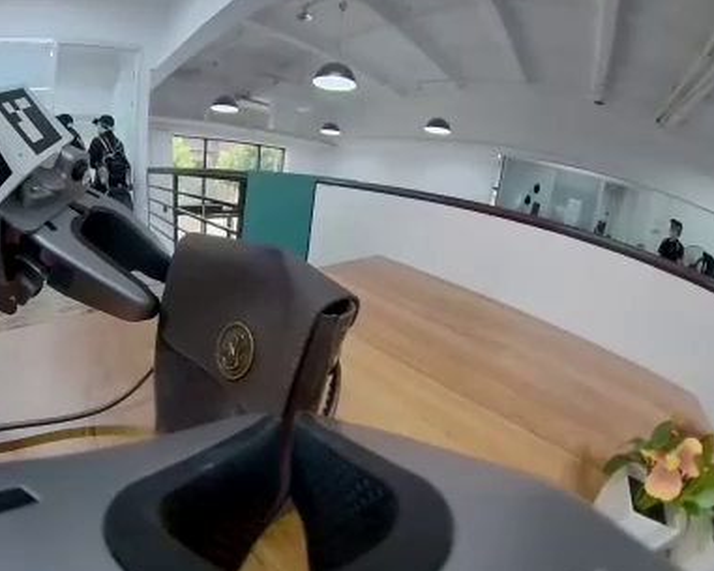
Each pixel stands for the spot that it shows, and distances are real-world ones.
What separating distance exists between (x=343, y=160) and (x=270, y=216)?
6138 millimetres

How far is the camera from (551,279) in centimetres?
69.8

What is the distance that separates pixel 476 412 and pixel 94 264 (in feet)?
1.459

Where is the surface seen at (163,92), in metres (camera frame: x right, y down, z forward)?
(-3.534, -3.771, 3.923)

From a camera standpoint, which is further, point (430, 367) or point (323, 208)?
point (323, 208)

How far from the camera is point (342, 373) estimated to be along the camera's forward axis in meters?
0.387

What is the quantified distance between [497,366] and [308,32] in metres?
5.369

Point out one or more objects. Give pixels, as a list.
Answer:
- backpack [240,336]

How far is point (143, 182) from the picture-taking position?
263.9 centimetres

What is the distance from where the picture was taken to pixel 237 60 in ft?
13.656

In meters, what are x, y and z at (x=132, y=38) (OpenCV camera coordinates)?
(-2.313, -2.776, 1.829)

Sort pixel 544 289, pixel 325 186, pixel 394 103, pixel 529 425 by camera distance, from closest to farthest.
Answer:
pixel 529 425
pixel 544 289
pixel 325 186
pixel 394 103

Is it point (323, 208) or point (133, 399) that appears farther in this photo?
point (323, 208)

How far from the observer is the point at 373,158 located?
21.520ft

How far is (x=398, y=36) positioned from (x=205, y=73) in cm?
373.2

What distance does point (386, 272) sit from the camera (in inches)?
32.78

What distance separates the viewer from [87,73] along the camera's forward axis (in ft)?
5.852

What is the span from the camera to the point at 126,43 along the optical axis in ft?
5.961
